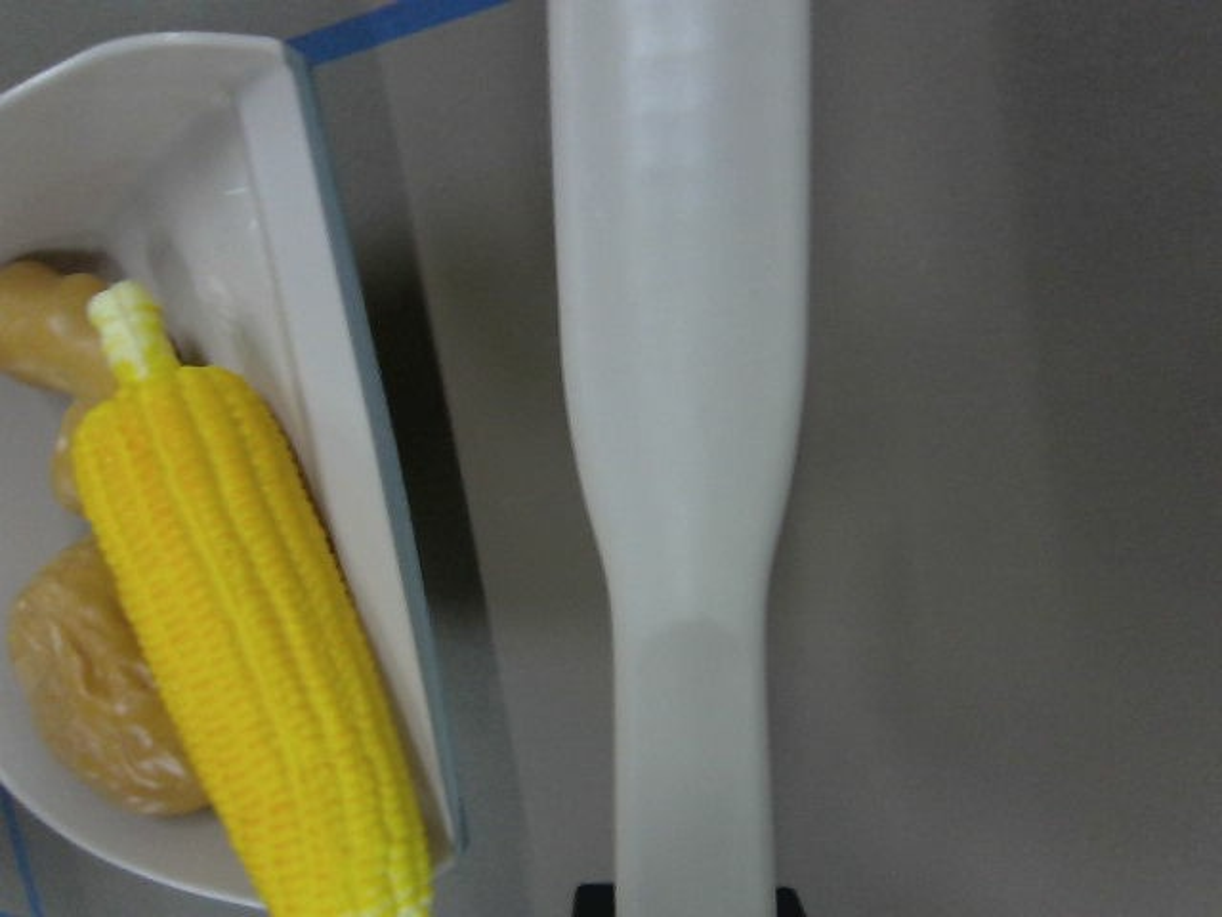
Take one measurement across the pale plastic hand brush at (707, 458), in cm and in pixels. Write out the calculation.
Real size: about 2.9 cm
Endpoints: (577, 458), (791, 458)
Apparent size = 791 - 577 = 214 px
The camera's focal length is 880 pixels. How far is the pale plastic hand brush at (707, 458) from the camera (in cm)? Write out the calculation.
Distance = focal length * real size / apparent size = 880 * 2.9 / 214 = 11.9 cm
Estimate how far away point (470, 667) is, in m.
0.317
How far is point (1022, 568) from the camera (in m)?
0.230
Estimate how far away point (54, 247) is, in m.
0.278
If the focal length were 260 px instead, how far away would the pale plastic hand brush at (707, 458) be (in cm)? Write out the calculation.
Distance = focal length * real size / apparent size = 260 * 2.9 / 214 = 3.5 cm
